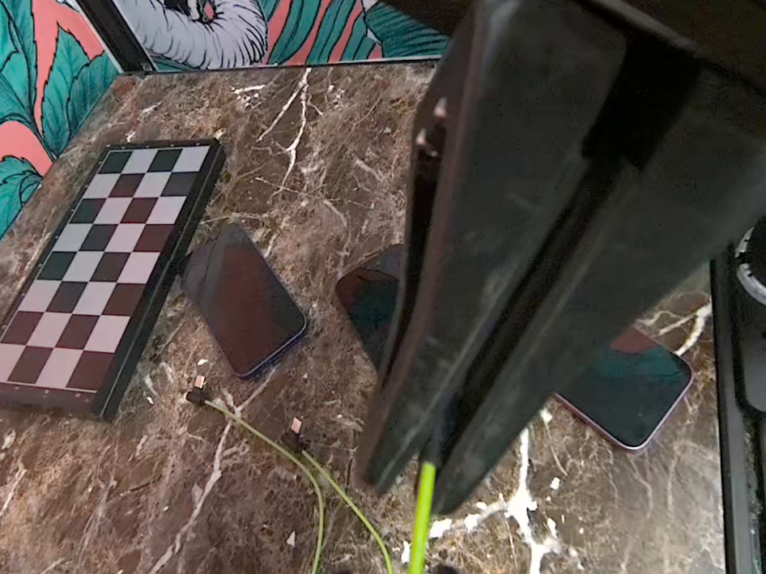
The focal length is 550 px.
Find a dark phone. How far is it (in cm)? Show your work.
Location: (252, 313)
Opposite edges: (206, 323), (275, 274)
Span in the image = sqrt((275 - 206)**2 + (323 - 274)**2) = 85 px
Physical span ~ 7.0 cm
Distance from the camera = focal length * physical span / span in the image = 550 * 7.0 / 85 = 45.3 cm
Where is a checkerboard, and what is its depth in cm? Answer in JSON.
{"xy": [62, 354], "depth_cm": 45.9}
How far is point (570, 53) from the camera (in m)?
0.068
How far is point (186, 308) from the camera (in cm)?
49.5
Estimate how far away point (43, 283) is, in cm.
51.3
